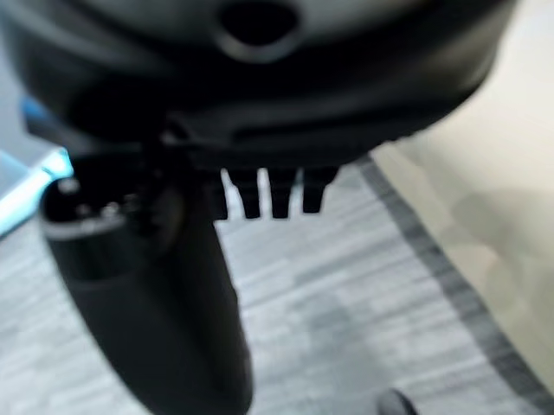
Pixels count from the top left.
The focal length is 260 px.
> What distance is the surface at (304, 285) from the camera at? Use mm. Roughly is fine. Digits only.
648
> Give me the depth of the surface at (91, 221). Use mm. Roughly is fine. Digits only.
53
> Need to know how much deeper the surface at (25, 335) is than the surface at (172, 282). Use mm. Roughly is fine. Digits only.
1034
